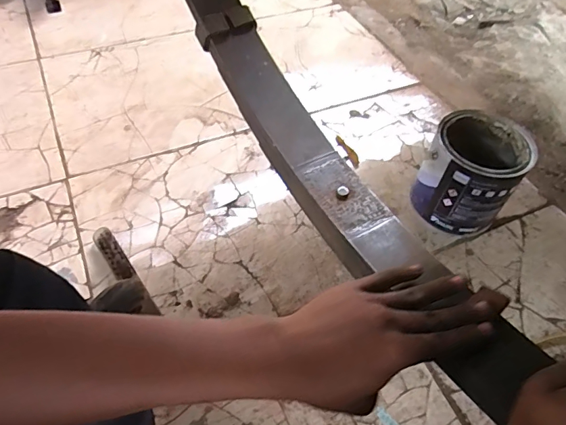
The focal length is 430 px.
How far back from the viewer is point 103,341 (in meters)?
0.284

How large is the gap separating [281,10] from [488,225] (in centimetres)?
76.0

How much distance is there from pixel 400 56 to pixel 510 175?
52.6cm

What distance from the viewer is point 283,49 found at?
1.022 meters

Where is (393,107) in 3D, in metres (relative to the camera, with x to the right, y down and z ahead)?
(0.235, -0.223, 0.920)

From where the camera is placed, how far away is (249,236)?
2.338 feet

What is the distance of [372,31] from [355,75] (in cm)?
18.2

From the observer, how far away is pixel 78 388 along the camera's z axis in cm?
27.3

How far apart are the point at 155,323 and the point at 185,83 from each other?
29.05 inches

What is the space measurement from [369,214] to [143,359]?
0.259m

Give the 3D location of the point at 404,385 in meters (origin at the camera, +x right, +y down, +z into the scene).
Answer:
(0.164, 0.234, 0.584)

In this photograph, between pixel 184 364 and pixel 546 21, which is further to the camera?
pixel 546 21

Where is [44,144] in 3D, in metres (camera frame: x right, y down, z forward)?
(-0.442, -0.126, 0.799)

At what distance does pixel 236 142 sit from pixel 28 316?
601mm

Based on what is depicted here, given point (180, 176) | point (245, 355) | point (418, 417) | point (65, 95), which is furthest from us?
point (65, 95)

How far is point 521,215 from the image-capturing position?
2.470ft

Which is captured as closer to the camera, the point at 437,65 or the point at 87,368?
the point at 87,368

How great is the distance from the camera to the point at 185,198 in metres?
0.756

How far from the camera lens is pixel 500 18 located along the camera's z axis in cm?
115.0

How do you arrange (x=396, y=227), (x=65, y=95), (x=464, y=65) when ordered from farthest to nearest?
(x=464, y=65)
(x=65, y=95)
(x=396, y=227)

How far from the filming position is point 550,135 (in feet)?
2.865

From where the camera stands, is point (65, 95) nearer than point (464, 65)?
Yes

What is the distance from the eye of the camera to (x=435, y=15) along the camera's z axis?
1167 millimetres
